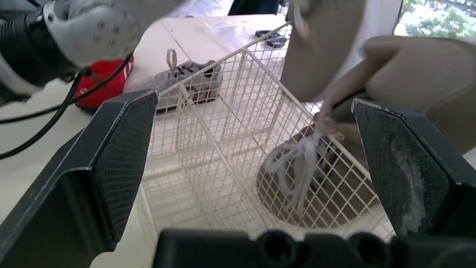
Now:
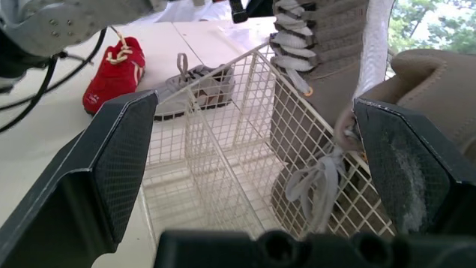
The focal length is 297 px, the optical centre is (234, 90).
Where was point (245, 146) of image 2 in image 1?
[234, 139]
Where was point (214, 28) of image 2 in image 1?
[201, 25]
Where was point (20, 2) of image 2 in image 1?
moved
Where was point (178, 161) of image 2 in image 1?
[169, 155]
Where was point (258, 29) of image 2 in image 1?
[244, 27]
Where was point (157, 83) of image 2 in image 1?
[146, 78]
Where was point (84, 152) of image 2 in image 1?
on the gripper
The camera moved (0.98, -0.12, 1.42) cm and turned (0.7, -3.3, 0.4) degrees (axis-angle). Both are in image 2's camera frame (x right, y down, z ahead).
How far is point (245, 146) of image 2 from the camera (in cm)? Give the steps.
Match in image 1: (234, 139)
Lens distortion: small
Corrected for the turn = (234, 139) rotated by (-0.7, 3.3, -0.4) degrees = (251, 143)
Shift in x = 251 - 245 = 6 px, too small to triangulate
Depth: about 41.3 cm
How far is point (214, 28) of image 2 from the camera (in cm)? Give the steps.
Match in image 1: (201, 25)
Lens distortion: small
Corrected for the turn = (201, 25) rotated by (-0.7, 3.3, -0.4) degrees = (218, 29)
Shift in x = 218 - 214 = 4 px, too small to triangulate
Depth: about 74.5 cm
